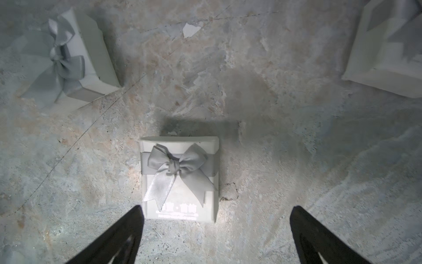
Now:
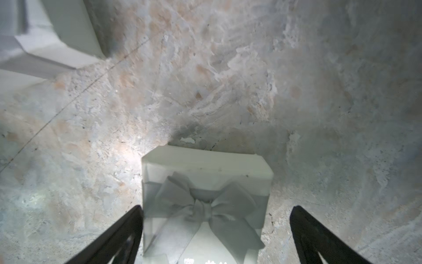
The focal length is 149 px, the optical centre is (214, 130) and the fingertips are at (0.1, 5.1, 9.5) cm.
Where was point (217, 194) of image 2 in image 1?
[182, 155]
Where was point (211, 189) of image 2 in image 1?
[180, 153]
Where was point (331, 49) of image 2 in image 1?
[256, 66]
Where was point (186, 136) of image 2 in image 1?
[171, 131]
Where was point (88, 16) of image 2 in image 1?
[112, 65]
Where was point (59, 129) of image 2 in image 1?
[93, 134]
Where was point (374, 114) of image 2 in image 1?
[293, 103]
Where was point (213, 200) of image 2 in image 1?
[180, 158]
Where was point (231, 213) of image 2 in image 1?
[192, 165]
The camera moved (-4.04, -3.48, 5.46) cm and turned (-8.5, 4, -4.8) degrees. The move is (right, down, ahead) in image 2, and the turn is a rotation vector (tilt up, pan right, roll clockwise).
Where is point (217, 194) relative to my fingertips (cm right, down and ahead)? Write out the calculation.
In image 1: (182, 155)
Lens distortion: small
Corrected for the turn = (182, 155) rotated by (8.5, -4, 4.8) degrees = (170, 130)
Parallax in y = 130 − 194 = -64 px
Pixels from centre = 130 − 130 = 0 px
Depth = (focal length × move down − pixels from centre × move ahead) ÷ parallax = (149 × (-3.48) − 0 × 5.46) ÷ (-64) = (-518.52 − 0) ÷ (-64) = -518.52 ÷ (-64) = 8.1 cm
Right of the camera ≈ 0.1 cm
Down from the camera ≈ 3.3 cm
From the fingertips = (right, down, depth) − fingertips = (0.1, 3.3, 8.1) − (0.1, 5.1, 9.5) = (0.0, -1.8, -1.4) cm
Between the fingers? no
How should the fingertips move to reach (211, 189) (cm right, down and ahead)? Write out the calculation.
In image 1: (180, 153)
Lens distortion: small
Corrected for the turn = (180, 153) rotated by (8.5, -4, 4.8) degrees = (168, 128)
Parallax in y = 128 − 189 = -61 px
Pixels from centre = 128 − 130 = -2 px
Depth = (focal length × move down − pixels from centre × move ahead) ÷ parallax = (149 × (-3.48) − (-2) × 5.46) ÷ (-61) = (-518.52 − (-10.92)) ÷ (-61) = -507.6 ÷ (-61) = 8.3 cm
Right of the camera ≈ -0.2 cm
Down from the camera ≈ 3.1 cm
From the fingertips = (right, down, depth) − fingertips = (-0.2, 3.1, 8.3) − (0.1, 5.1, 9.5) = (-0.3, -2.0, -1.2) cm
Between the fingers? no
